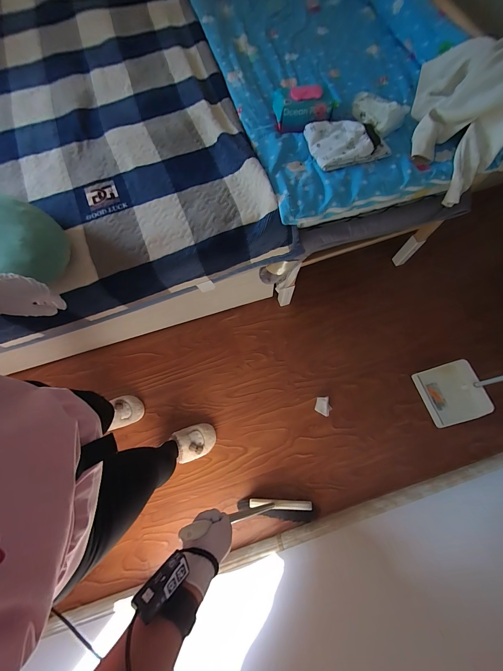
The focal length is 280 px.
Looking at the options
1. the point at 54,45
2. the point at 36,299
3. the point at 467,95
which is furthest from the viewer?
the point at 54,45

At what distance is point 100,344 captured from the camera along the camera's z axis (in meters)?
1.31

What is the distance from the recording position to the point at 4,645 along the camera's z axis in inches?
7.17

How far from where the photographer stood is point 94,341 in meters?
1.29

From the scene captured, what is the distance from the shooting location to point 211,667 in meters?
0.64

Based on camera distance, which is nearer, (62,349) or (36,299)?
(36,299)

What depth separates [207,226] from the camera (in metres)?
0.80

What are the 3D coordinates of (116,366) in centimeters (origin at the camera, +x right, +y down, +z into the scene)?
(-64.1, 14.5, 131.7)

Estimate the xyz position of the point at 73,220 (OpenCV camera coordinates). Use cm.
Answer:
(-52.5, -33.9, 81.7)

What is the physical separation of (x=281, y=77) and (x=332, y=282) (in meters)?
0.85

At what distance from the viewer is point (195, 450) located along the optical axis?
3.709 ft

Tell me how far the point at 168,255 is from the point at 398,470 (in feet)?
4.03

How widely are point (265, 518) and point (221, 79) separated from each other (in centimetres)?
163.8

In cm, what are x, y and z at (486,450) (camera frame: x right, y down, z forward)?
(99.4, 48.5, 116.7)

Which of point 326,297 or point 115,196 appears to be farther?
point 326,297

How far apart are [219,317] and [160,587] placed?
112.2 centimetres

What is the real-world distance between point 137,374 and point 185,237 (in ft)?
2.53

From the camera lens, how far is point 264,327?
137.2 centimetres

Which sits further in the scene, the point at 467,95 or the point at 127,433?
the point at 127,433

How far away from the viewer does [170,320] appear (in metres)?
1.34

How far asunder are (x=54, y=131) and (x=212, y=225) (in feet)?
2.26

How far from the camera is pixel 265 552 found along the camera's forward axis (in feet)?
3.26

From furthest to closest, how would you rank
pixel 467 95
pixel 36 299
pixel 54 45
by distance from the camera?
pixel 54 45 > pixel 467 95 > pixel 36 299
